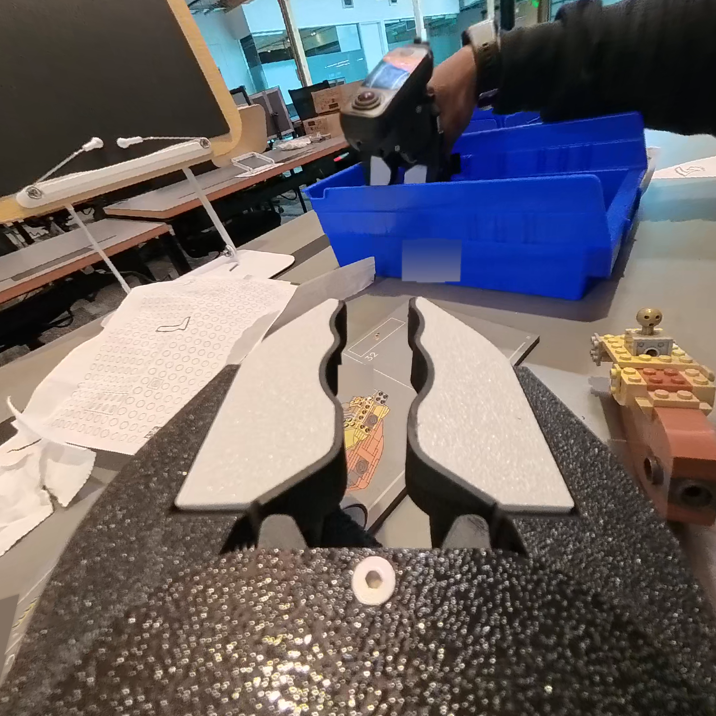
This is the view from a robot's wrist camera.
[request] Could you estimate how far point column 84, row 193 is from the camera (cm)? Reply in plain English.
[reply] Estimated at 42 cm.
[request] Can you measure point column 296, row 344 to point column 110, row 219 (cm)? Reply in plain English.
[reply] They're about 229 cm apart.
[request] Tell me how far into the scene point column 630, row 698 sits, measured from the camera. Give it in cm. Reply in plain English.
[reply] Depth: 4 cm.
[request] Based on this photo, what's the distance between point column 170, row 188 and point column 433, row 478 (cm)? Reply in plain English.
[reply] Approximately 243 cm.
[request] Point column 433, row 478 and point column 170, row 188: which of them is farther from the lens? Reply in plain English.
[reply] The more distant is point column 170, row 188.
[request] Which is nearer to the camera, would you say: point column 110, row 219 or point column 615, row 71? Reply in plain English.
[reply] Point column 615, row 71 is nearer.
